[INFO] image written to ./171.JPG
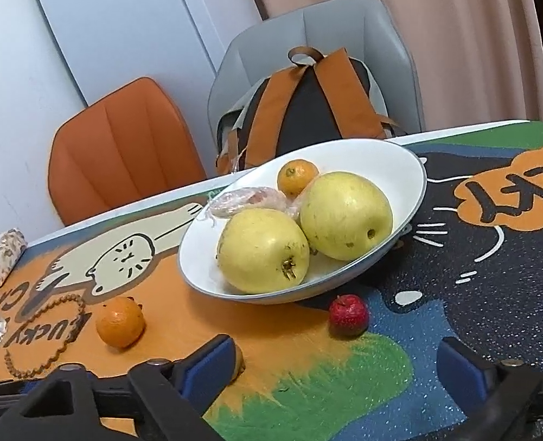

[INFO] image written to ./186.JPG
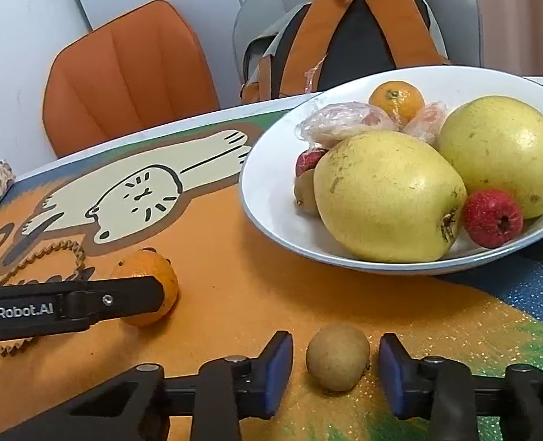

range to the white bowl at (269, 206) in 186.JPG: 21.8 centimeters.
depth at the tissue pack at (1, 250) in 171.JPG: 65.2 centimeters.
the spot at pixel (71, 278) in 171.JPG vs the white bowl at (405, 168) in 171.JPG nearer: The white bowl at (405, 168) in 171.JPG.
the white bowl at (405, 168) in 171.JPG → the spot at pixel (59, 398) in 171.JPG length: 28.6 centimeters.
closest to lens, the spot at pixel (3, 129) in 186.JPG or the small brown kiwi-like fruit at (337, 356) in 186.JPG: The small brown kiwi-like fruit at (337, 356) in 186.JPG.
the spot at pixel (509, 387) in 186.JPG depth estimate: 7.3 centimeters.
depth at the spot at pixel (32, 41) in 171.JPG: 105.5 centimeters.
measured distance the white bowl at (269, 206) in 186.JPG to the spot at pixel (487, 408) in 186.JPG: 15.7 centimeters.
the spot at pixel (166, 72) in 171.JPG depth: 110.3 centimeters.
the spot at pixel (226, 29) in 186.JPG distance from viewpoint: 96.7 centimeters.
